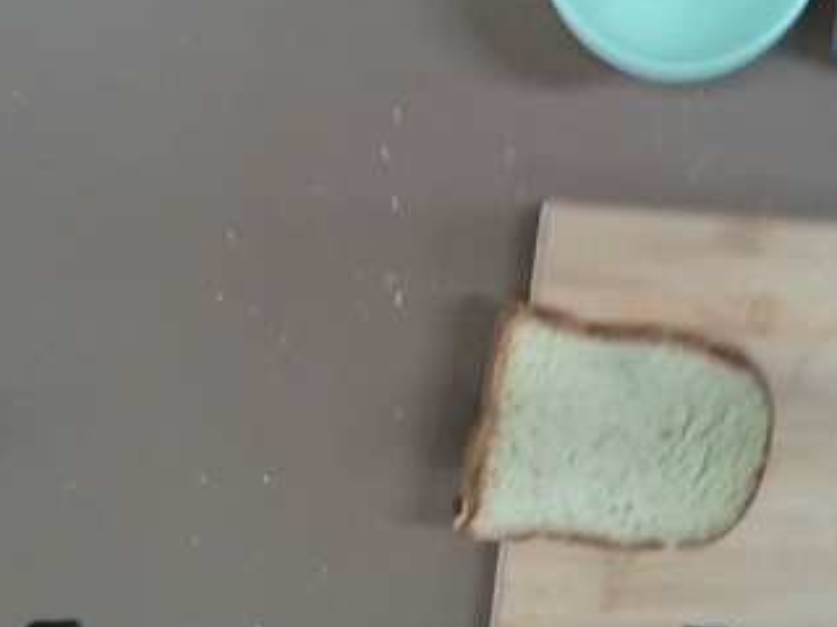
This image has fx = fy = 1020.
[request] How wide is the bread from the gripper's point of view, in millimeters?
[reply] approx. 139 mm
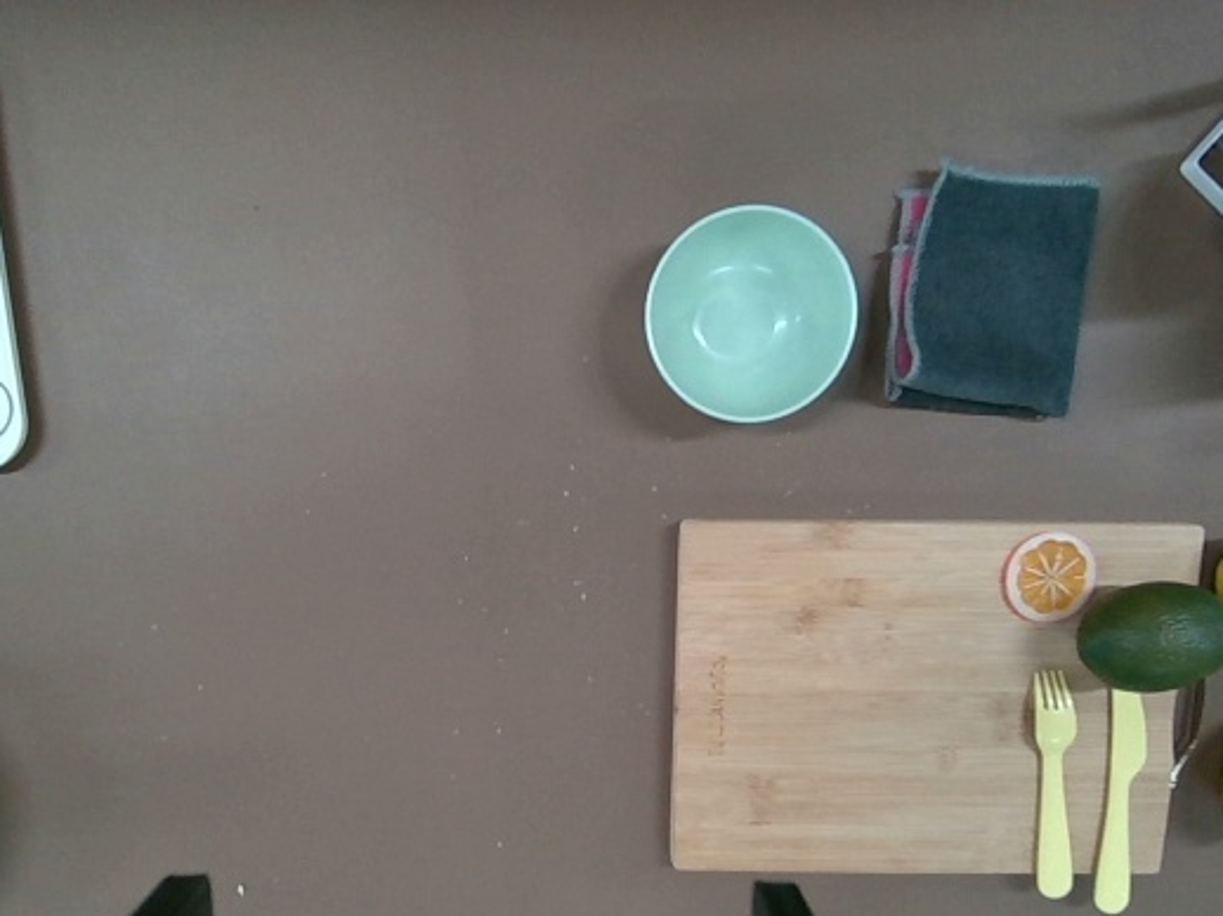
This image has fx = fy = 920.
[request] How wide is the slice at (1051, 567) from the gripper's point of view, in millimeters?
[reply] approx. 56 mm
